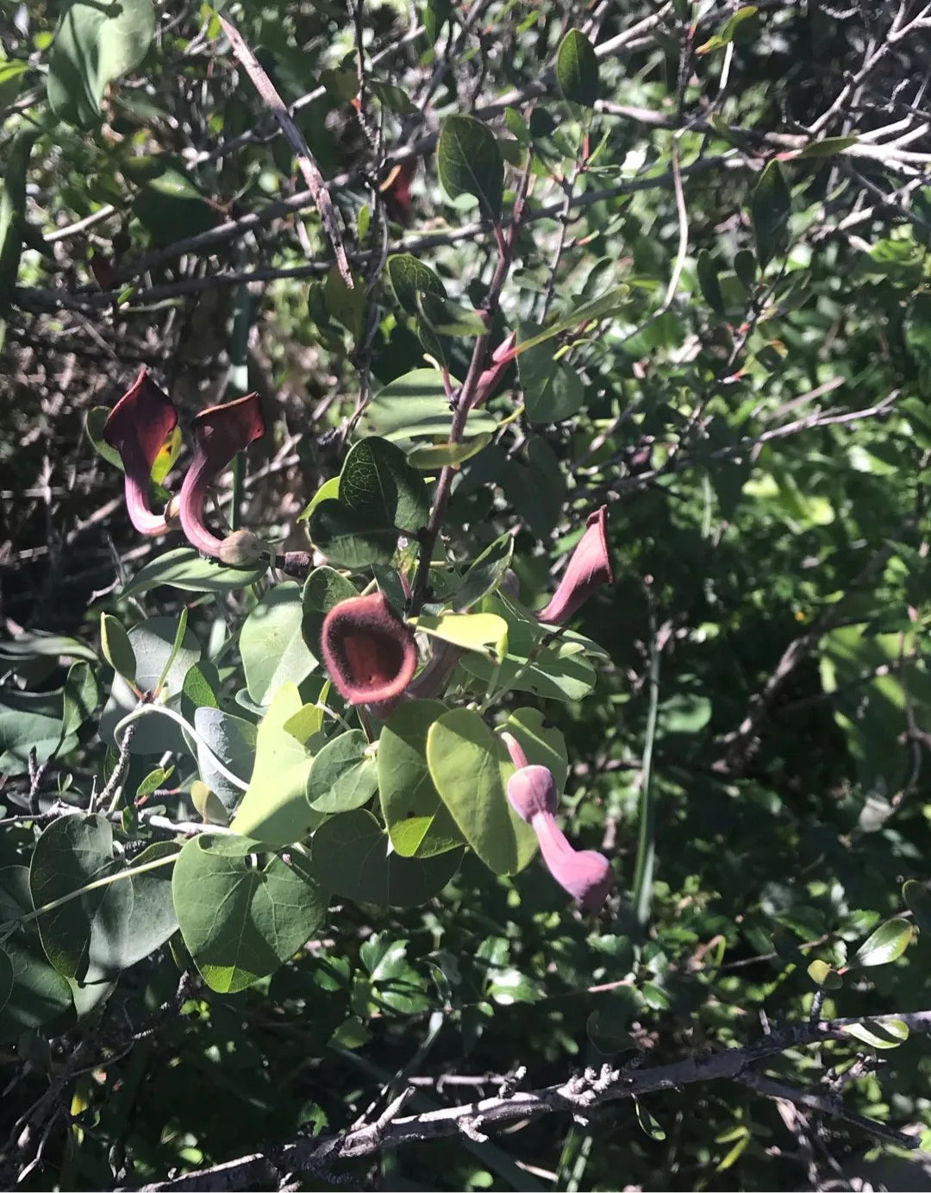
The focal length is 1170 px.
Tell me how far into the scene the small dark leaf near (577, 69) sits, measured from the camera. No need to be exact. Approx. 34 centimetres
What's the camera's distance to the pipevine flower near (551, 835)? No need to be exact. Approx. 23 centimetres
Checking: how far is the green leaf near (478, 788) from my camera right now? No need to be exact. Approx. 24 centimetres
Depth check: is the spot at pixel (493, 826) in front of the pink curved flower tube near (140, 445) from the camera's point of view? (Y/N) Y
Compute the depth of the spot at pixel (375, 490) in camera coordinates. No need to be exact. Approx. 25 centimetres
how far between the green leaf near (478, 788) and the pink curved flower tube near (140, 445)
No need to be exact. Approx. 12 centimetres
I'm wondering how far the pipevine flower near (551, 835) is from the small dark leaf near (577, 69). No need to be exact. Approx. 23 centimetres
